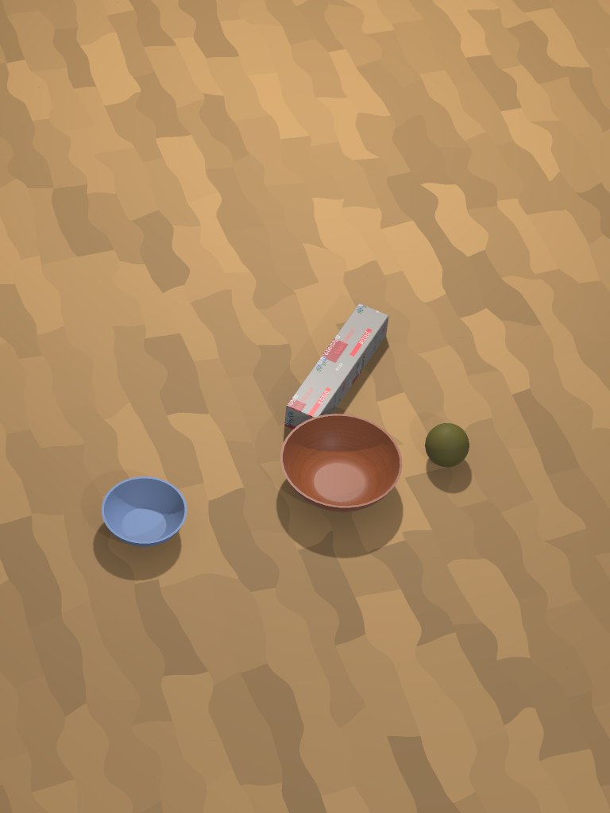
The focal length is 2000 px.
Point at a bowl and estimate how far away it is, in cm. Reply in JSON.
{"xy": [144, 510], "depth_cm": 248.9}
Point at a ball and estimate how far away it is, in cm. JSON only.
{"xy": [447, 445], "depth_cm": 253.3}
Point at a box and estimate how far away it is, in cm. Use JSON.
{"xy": [337, 366], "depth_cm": 262.3}
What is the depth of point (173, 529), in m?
2.461
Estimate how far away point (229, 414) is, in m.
2.609
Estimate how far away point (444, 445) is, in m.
2.533
